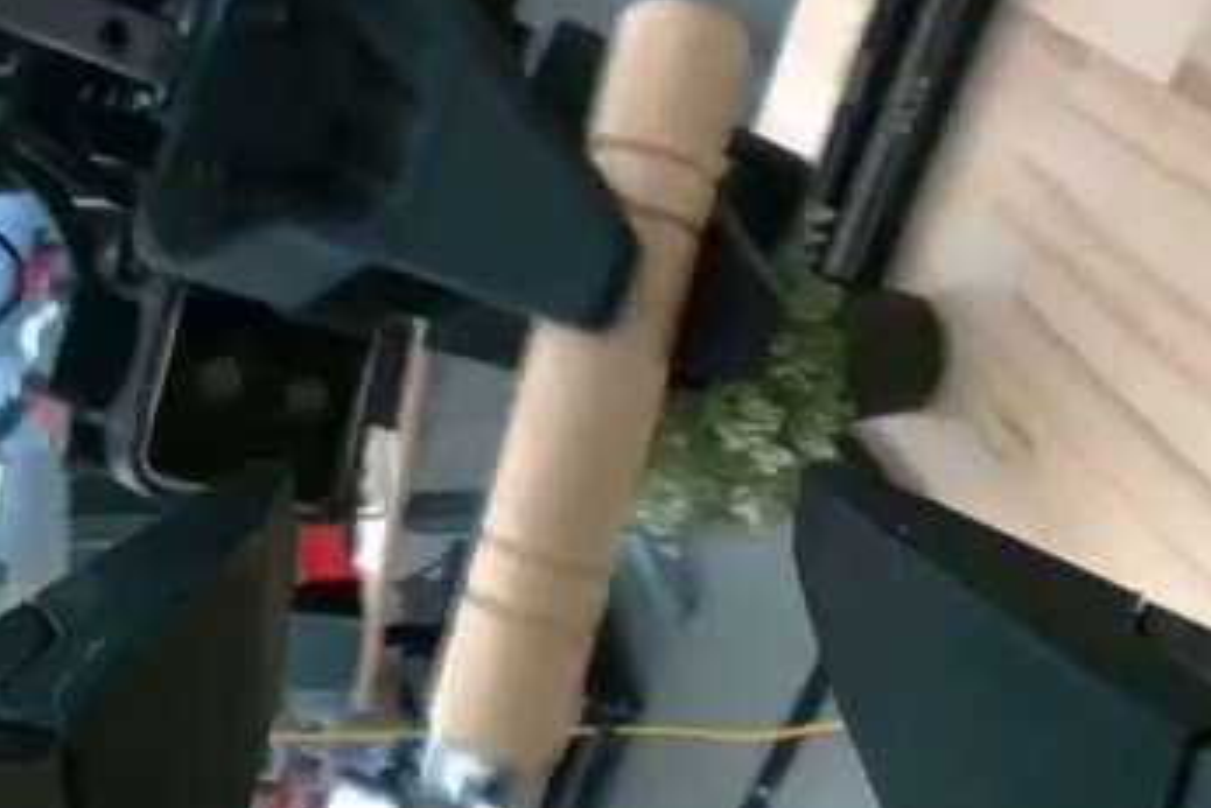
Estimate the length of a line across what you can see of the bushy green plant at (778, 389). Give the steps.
Actual size ≈ 13.2 cm
Opposite edges: (678, 529), (842, 302)
Size in pixels = sqrt((842 - 678)^2 + (529 - 302)^2) = 280 px
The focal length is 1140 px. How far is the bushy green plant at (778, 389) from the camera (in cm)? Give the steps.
Depth = focal length * actual size / size in pixels = 1140 * 13.2 / 280 = 53.7 cm
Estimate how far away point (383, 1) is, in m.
0.154
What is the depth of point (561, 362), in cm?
13.1
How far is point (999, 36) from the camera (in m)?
0.549
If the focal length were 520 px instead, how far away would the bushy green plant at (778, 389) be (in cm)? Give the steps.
Depth = focal length * actual size / size in pixels = 520 * 13.2 / 280 = 24.5 cm
